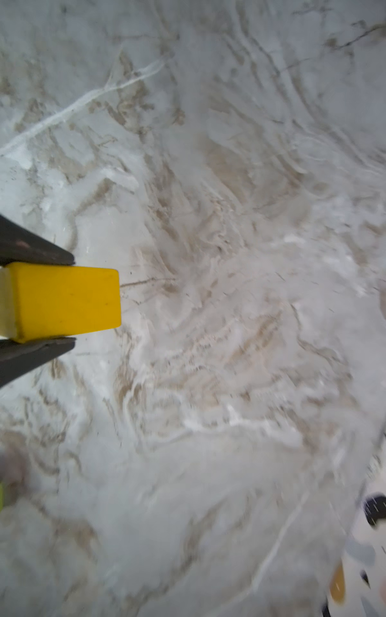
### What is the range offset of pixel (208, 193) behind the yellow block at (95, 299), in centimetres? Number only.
10.4

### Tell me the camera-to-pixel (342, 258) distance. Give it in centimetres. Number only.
23.7

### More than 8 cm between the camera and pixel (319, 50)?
Yes

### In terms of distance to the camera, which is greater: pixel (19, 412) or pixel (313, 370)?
pixel (313, 370)

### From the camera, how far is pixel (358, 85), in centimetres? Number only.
21.4

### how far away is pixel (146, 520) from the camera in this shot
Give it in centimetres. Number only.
23.8

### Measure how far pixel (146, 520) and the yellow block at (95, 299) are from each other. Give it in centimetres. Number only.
27.8

